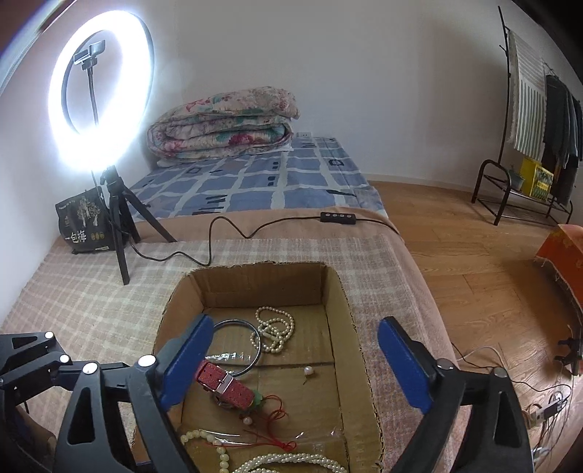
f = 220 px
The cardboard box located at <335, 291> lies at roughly 223 millimeters from the camera.
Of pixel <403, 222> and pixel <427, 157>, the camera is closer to pixel <403, 222>.
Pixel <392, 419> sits 150 millimeters from the camera.
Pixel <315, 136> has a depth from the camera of 1331 millimeters.
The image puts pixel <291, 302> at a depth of 265 millimeters.
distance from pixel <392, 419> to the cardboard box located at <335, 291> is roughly 145 millimeters
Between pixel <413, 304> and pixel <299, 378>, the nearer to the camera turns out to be pixel <299, 378>.
